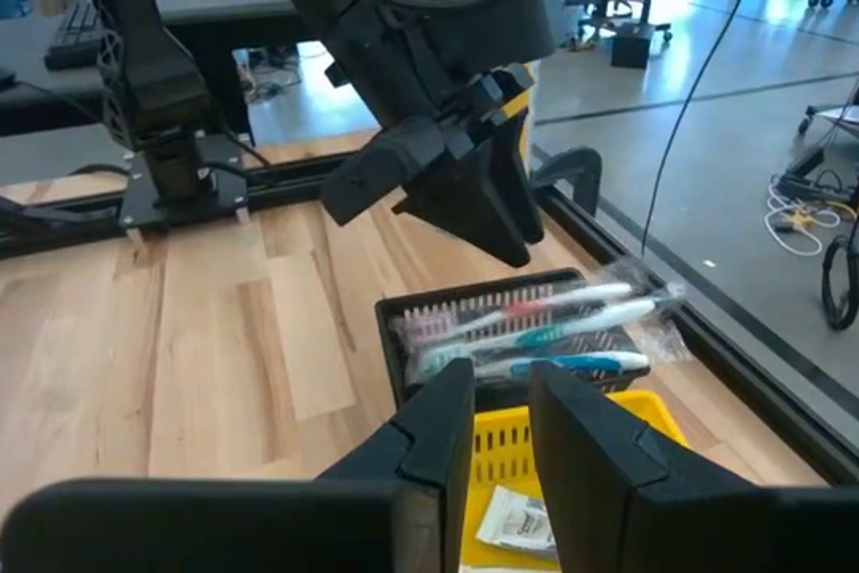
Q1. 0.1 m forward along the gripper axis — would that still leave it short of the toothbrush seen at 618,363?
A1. yes

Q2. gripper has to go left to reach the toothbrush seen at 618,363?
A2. no

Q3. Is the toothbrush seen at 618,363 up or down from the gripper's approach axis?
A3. down

